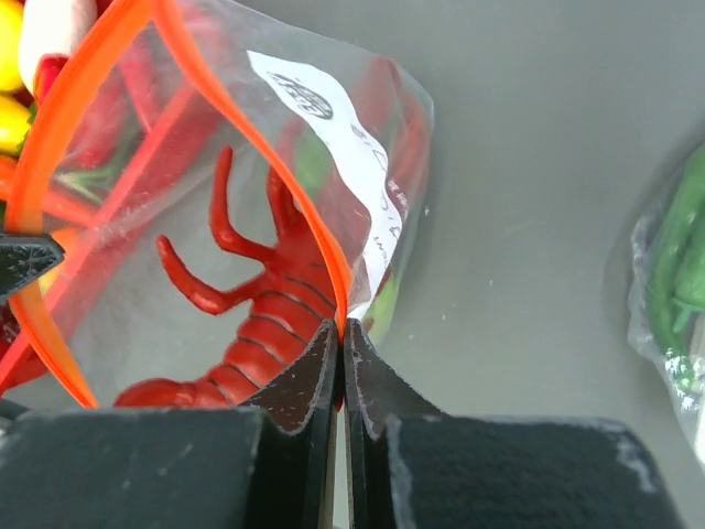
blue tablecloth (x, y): not in view
